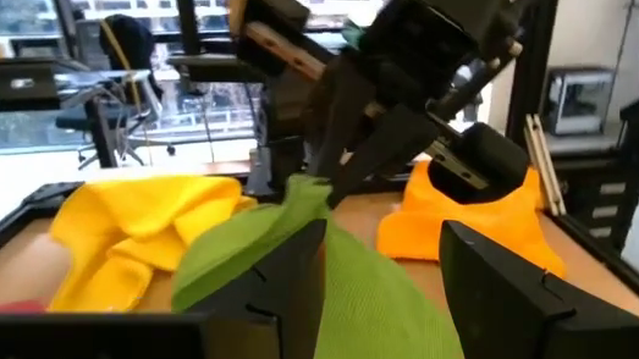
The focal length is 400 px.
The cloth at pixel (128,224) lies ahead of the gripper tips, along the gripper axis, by 304 mm.
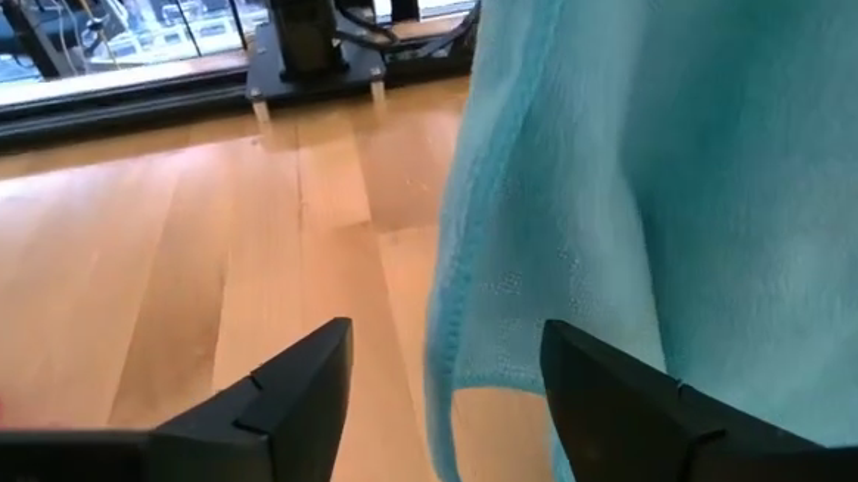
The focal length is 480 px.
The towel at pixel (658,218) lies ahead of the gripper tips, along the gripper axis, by 26 mm.
